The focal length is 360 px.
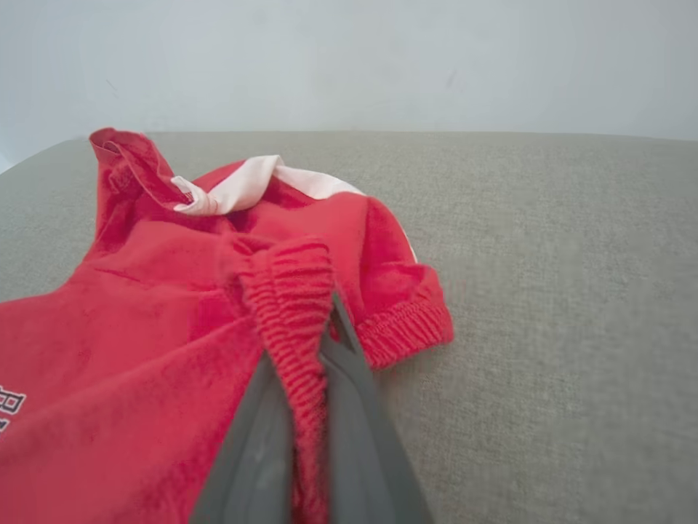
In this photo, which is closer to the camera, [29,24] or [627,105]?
[627,105]

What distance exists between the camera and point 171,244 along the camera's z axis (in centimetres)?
18.5

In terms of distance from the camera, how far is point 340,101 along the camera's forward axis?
52.1 centimetres

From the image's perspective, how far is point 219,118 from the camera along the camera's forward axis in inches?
23.49

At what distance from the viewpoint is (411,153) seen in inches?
12.42

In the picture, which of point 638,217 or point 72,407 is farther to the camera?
point 638,217

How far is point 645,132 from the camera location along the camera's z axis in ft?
1.403

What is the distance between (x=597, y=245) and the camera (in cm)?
20.0

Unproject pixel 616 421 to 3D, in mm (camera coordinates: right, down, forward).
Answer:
(100, 60, 132)

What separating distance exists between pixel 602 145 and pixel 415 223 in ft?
0.591

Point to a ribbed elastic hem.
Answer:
(290,306)

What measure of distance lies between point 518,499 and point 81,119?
90.4 cm

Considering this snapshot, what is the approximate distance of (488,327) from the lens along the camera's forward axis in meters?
0.168

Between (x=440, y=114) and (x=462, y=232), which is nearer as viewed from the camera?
(x=462, y=232)

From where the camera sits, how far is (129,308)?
0.569 feet

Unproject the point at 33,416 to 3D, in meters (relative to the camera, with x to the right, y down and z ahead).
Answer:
(-0.134, 0.065, 0.135)

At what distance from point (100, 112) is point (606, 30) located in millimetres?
790

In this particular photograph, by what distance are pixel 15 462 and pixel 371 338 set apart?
15.1cm
